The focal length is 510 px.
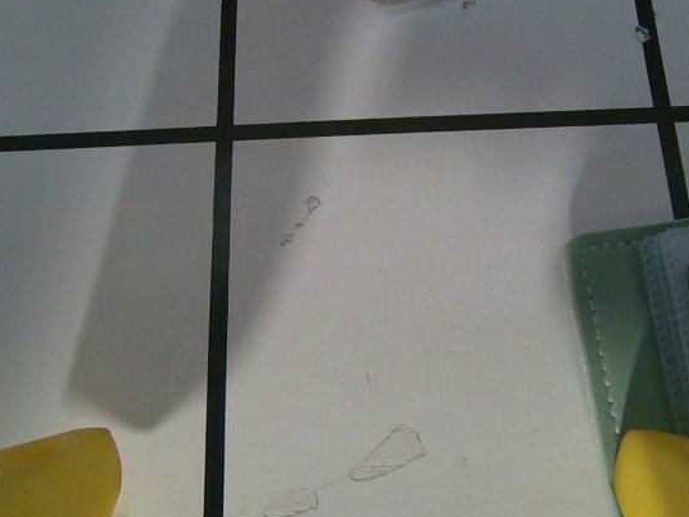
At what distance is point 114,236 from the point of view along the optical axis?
112mm

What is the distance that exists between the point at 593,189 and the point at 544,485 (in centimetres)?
6.2

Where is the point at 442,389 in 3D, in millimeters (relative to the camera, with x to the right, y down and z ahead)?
(20, 26, 100)

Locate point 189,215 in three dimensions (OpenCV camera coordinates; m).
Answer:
(-0.034, -0.010, 0.113)

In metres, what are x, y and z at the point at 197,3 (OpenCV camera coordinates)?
(-0.036, -0.063, 0.126)

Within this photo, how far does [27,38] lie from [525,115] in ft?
0.399

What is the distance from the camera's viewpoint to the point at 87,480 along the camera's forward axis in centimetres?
8.5

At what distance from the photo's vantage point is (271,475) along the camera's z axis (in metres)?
0.098

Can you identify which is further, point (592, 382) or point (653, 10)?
point (653, 10)

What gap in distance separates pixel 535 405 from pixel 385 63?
8.3 cm

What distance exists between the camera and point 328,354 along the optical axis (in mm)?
103

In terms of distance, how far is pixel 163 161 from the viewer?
0.116 m

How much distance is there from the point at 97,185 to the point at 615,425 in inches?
4.75

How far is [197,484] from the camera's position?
0.323 feet

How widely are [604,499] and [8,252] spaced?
0.441 ft

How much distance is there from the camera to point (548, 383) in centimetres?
9.9

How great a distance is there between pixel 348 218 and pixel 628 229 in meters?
0.060

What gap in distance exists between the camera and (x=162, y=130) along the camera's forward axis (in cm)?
11.8

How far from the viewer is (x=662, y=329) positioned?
9.3 centimetres

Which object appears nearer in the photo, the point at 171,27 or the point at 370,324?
the point at 370,324
